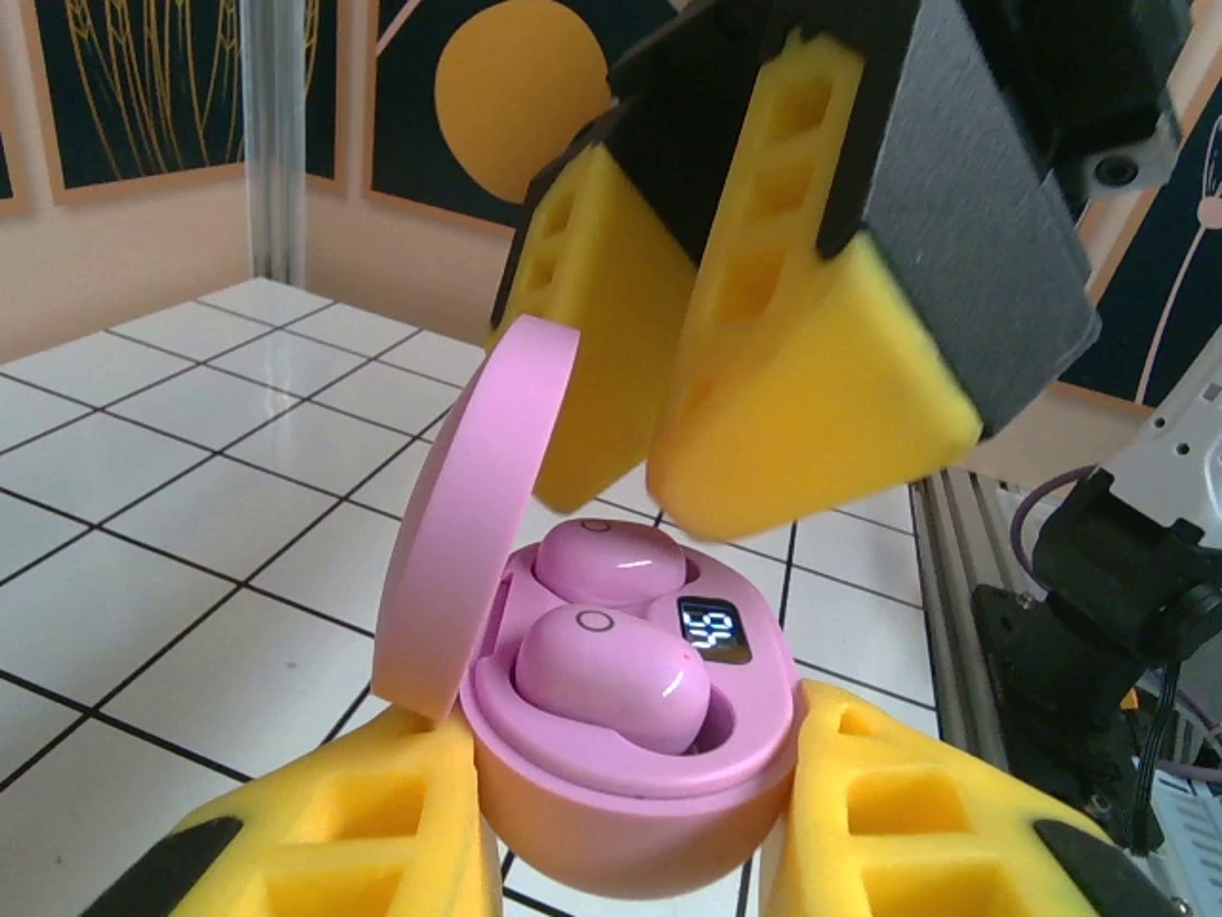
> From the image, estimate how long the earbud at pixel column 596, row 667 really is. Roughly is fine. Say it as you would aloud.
two centimetres
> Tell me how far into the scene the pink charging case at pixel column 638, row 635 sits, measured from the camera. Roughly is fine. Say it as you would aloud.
eight centimetres
